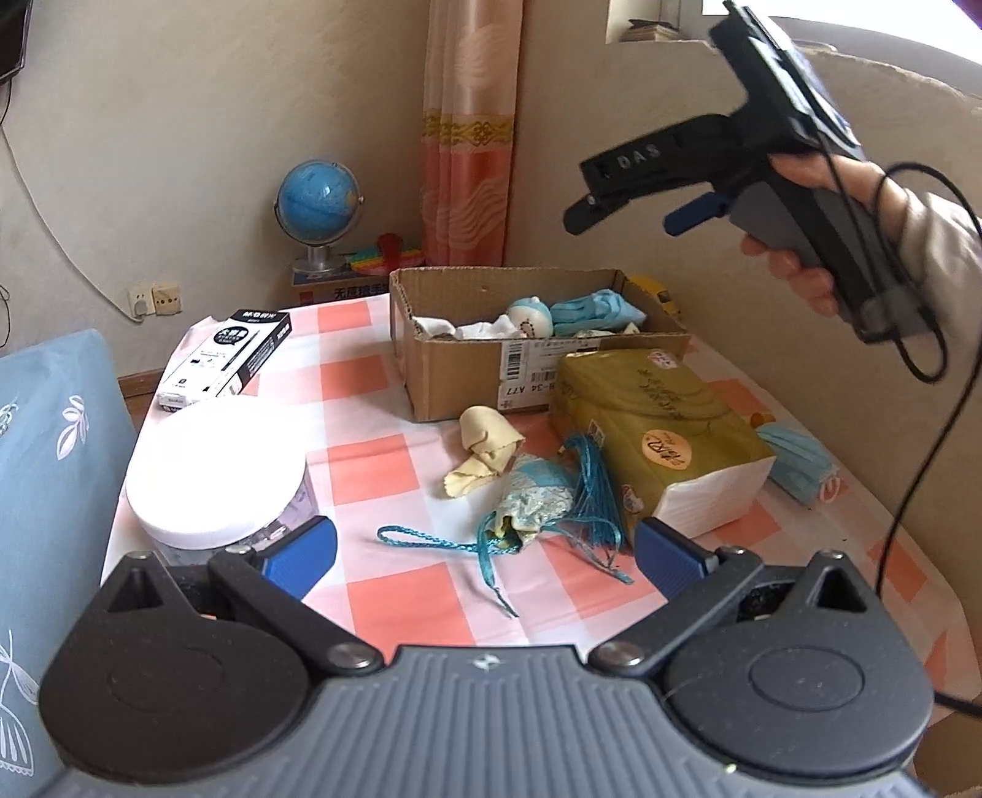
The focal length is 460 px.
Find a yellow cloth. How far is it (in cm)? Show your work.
Pixel: (488, 445)
Endpoints: (477, 487), (496, 410)
Apparent size = √((496 - 477)² + (487 - 410)²) = 79 px
True size ≈ 5.4 cm
Depth = focal length · true size / apparent size = 460 · 5.4 / 79 = 31.4 cm
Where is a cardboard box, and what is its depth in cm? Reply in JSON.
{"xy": [455, 369], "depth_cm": 30.6}
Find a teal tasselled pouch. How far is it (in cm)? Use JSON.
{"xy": [541, 504], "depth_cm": 25.6}
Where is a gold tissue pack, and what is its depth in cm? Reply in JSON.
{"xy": [657, 430], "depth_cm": 24.7}
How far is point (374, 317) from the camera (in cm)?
46.2
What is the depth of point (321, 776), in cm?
3.7
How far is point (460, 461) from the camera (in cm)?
30.3
